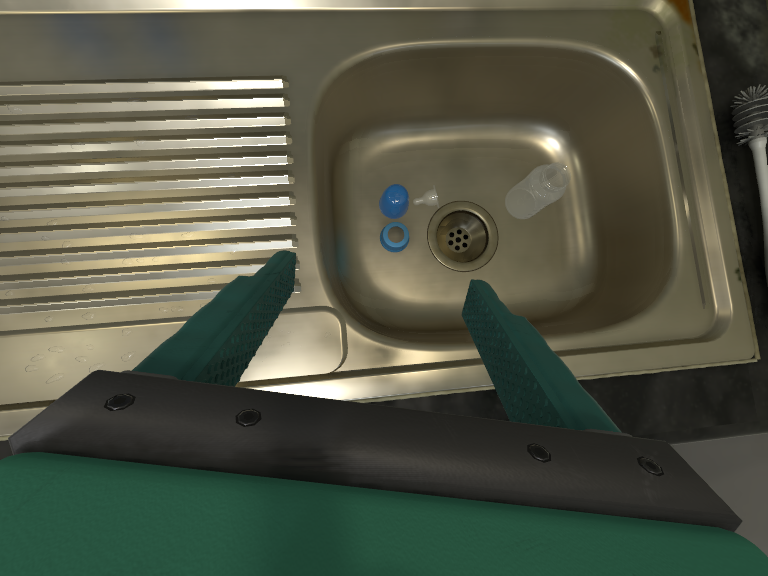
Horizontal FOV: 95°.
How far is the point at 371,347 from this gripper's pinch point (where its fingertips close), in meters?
0.191

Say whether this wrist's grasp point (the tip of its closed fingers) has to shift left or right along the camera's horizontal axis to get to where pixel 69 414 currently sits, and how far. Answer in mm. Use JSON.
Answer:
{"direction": "left", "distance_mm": 54}

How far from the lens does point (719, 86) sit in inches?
17.62

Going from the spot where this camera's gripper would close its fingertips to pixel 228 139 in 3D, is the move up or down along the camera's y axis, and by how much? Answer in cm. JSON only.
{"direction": "up", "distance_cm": 16.4}

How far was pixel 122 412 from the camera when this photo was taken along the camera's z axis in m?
0.065

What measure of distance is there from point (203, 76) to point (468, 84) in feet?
1.127

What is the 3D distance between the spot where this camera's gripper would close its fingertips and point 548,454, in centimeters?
14.5

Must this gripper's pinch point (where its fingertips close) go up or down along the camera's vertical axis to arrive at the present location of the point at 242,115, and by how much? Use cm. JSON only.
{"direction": "up", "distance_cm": 19.3}

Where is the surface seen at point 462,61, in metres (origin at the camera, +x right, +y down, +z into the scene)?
(0.102, -0.295, 0.462)

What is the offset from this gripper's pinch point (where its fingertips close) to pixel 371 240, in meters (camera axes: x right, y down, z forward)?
(-0.018, -0.072, 0.345)

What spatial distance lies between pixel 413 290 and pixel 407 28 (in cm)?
34.2

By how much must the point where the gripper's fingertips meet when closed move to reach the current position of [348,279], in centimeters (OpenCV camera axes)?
(-5.2, -1.1, 32.1)

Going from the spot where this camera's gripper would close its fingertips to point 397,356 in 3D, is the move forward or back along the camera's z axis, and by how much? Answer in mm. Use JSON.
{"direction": "forward", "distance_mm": 180}

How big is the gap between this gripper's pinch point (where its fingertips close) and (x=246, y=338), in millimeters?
95

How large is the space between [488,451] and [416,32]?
19.68 inches

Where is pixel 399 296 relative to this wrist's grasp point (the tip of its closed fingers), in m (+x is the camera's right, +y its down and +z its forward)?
(0.025, 0.015, 0.339)

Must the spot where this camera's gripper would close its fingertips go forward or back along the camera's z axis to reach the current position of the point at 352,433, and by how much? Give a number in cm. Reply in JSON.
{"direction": "back", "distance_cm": 13.9}

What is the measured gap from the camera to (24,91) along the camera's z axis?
0.386 metres

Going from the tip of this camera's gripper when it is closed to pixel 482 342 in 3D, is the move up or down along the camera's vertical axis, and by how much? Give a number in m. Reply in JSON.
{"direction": "down", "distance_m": 0.029}

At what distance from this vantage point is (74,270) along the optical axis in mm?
371
